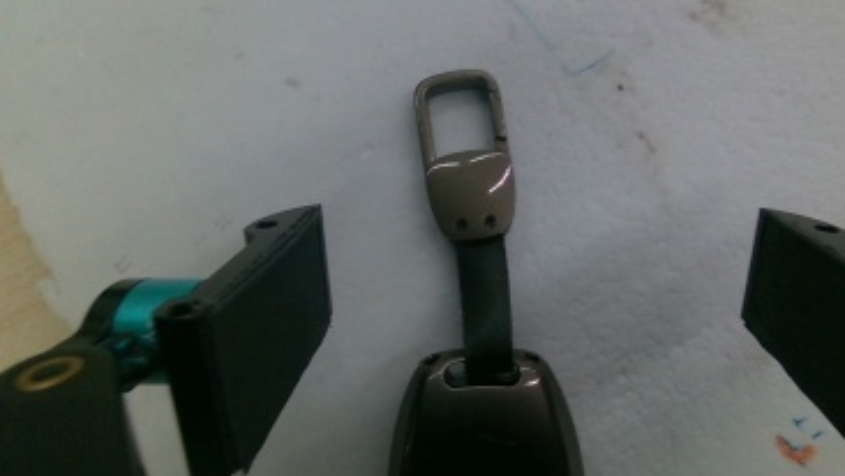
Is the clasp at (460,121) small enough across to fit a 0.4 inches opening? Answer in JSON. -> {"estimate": false}
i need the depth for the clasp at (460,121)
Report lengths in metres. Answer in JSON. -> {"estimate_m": 0.128}
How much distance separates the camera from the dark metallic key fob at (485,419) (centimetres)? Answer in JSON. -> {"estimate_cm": 10.0}
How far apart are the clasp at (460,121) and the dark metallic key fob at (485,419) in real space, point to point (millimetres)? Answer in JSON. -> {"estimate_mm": 71}
